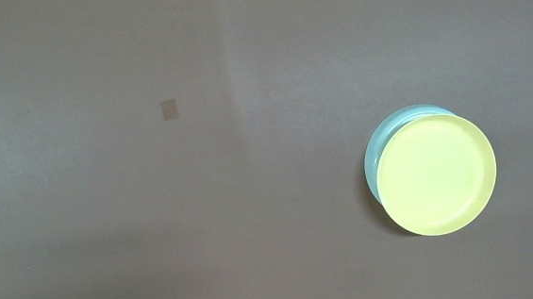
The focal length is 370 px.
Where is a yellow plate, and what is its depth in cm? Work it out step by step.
Position in the image: (437, 162)
Edges: (436, 115), (436, 234)
Size in pixels = 234 - 115 = 119 px
Real size ~ 18.3 cm
Distance = focal length * real size / size in pixels = 370 * 18.3 / 119 = 56.9 cm
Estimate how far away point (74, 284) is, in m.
0.59
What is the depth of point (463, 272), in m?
0.61
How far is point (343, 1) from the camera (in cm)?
55.0
